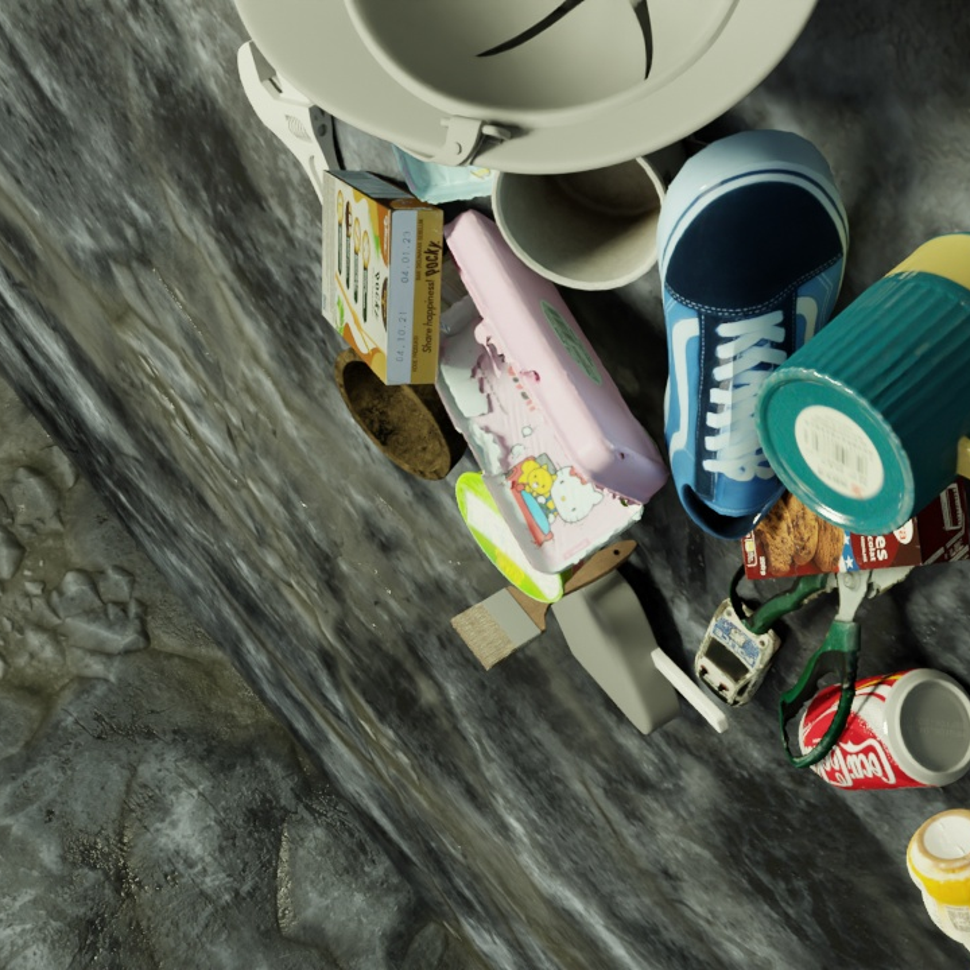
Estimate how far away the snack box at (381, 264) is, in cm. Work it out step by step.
Endpoints: (381, 178), (381, 382)
Real size ~ 13.0 cm
Apparent size = 382 - 178 = 204 px
Focal length ~ 1240 px
Distance = focal length * real size / apparent size = 1240 * 13.0 / 204 = 79.0 cm
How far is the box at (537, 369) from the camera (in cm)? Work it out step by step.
Endpoints: (445, 231), (629, 526)
Real size ~ 19.8 cm
Apparent size = sqrt((629 - 445)**2 + (526 - 231)**2) = 348 px
Distance = focal length * real size / apparent size = 1240 * 19.8 / 348 = 70.6 cm
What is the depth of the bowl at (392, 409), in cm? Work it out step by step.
Endpoints: (342, 352), (447, 474)
Real size ~ 12.4 cm
Apparent size = sqrt((447 - 342)**2 + (474 - 352)**2) = 161 px
Distance = focal length * real size / apparent size = 1240 * 12.4 / 161 = 95.5 cm
